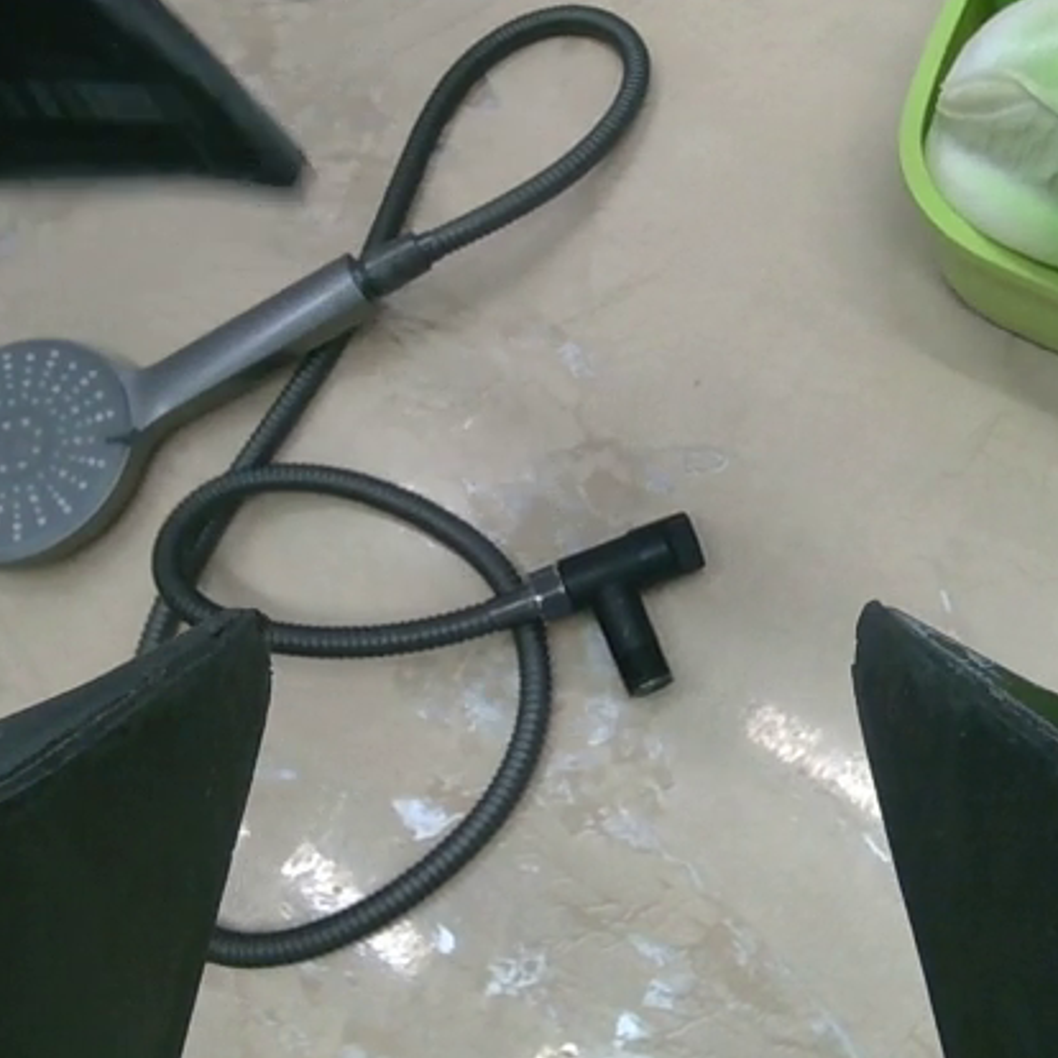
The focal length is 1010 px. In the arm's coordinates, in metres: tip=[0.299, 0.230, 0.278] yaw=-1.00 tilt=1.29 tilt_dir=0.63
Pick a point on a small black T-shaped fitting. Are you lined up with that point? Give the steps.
Small black T-shaped fitting: pixel (606, 581)
Where the gripper would land if lowered straight down: (700, 822)
Gap right in the image ≈ -0.031 m
Gap up in the image ≈ 0.091 m
Image right, in the arm's axes = (cos(yaw), sin(yaw)) = (cos(-1.00), sin(-1.00)) = (0.540, -0.841)
Image up, in the arm's axes = (-sin(yaw), cos(yaw)) = (0.841, 0.540)
Move = gap right × image right + gap up × image up = -0.031 × (0.540, -0.841) + 0.091 × (0.841, 0.540) = (0.060, 0.075) m
Goal = tip + move = (0.299, 0.230) + (0.060, 0.075) = (0.359, 0.305) m
Length of the move = √(0.060² + 0.075²) = 0.096 m
Lined up (within 0.02 m)? 0.096 ≥ 0.02, so no
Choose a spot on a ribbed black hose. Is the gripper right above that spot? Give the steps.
Ribbed black hose: pixel (203, 517)
Where the gripper would land if lowered straight down: (700, 822)
Gap right in the image ≈ -0.214 m
Gap up in the image ≈ 0.133 m
Image right, in the arm's axes = (cos(yaw), sin(yaw)) = (cos(-1.00), sin(-1.00)) = (0.540, -0.841)
Image up, in the arm's axes = (-sin(yaw), cos(yaw)) = (0.841, 0.540)
Move = gap right × image right + gap up × image up = -0.214 × (0.540, -0.841) + 0.133 × (0.841, 0.540) = (-0.004, 0.252) m
Goal = tip + move = (0.299, 0.230) + (-0.004, 0.252) = (0.295, 0.482) m
Length of the move = √((-0.004)² + 0.252²) = 0.252 m
Lined up (within 0.02 m)? 0.252 ≥ 0.02, so no
